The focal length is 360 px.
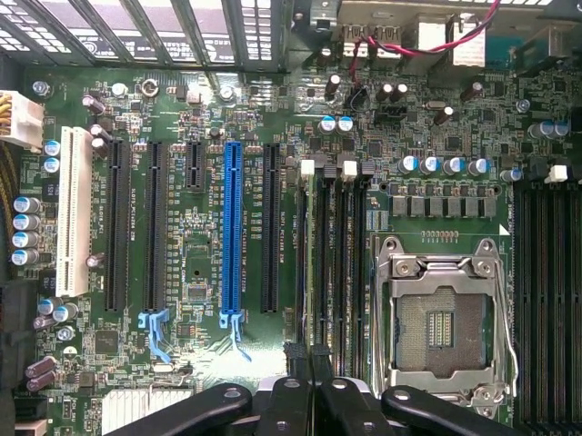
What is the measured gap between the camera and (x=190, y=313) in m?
0.196

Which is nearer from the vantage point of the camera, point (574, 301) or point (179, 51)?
point (179, 51)

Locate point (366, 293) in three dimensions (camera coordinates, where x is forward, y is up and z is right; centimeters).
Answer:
(20.0, -4.0, 4.3)

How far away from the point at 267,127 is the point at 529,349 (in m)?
0.196

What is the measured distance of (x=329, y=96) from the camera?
0.204 meters

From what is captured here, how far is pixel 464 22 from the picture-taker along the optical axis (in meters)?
0.178

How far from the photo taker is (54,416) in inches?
7.50

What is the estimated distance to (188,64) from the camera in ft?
0.643

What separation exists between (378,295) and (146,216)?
0.444ft

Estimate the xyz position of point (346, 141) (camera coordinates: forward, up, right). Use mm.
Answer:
(204, 46, 32)

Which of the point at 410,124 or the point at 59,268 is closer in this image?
the point at 59,268

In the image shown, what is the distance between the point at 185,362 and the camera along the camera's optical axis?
19.5 centimetres

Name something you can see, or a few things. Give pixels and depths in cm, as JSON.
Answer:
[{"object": "green motherboard", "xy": [195, 272], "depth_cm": 19.7}, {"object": "square silver processor socket", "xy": [441, 318], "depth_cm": 20.0}]

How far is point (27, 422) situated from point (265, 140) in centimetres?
19.6

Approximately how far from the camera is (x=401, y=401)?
91mm

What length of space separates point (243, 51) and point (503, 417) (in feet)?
0.815

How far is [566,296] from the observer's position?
8.07 inches

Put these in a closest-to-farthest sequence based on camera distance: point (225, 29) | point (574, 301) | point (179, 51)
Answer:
point (225, 29), point (179, 51), point (574, 301)
